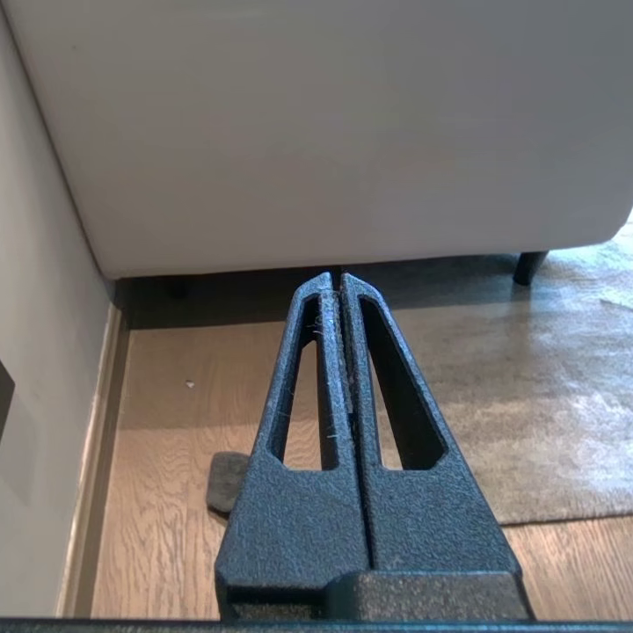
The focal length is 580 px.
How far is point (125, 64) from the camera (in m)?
0.654
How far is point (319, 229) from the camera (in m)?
0.864
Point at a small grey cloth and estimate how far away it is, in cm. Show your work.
Location: (229, 462)
Edges: (213, 511), (233, 452)
Size in pixels = sqrt((233 - 213)^2 + (511 - 452)^2) = 62 px
Actual size: about 8.4 cm
Distance = focal length * actual size / size in pixels = 580 * 8.4 / 62 = 78.6 cm
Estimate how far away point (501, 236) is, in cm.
90.8
